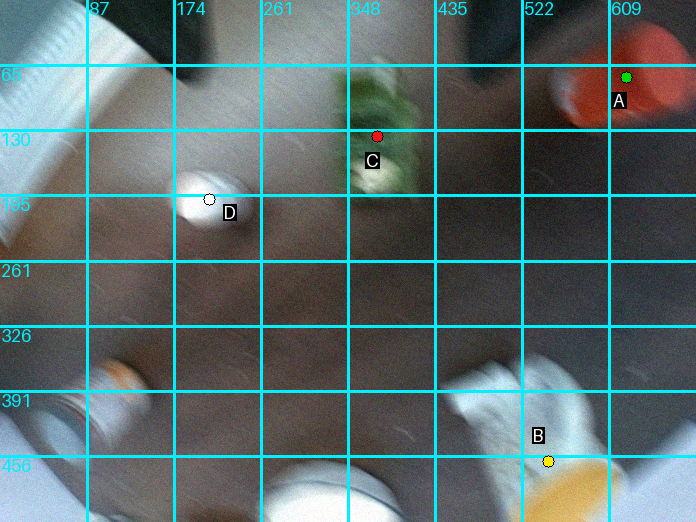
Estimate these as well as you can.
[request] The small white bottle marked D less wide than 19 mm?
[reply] no
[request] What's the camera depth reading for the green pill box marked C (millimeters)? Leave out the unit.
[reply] 258
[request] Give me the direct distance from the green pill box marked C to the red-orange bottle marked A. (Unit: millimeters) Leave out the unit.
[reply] 177
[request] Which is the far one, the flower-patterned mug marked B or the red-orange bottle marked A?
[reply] flower-patterned mug
